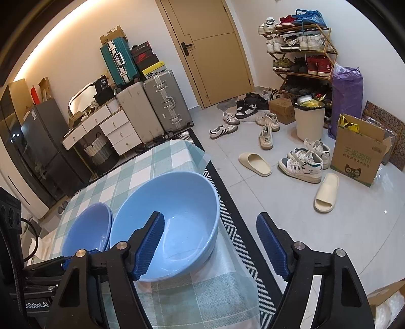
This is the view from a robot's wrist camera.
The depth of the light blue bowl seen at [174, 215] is 11.1 in.
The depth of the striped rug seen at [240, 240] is 27.1 in.
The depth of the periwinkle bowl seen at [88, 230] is 10.6 in.
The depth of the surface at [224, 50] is 75.0 in.
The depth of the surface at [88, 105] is 62.3 in.
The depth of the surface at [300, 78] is 50.2 in.
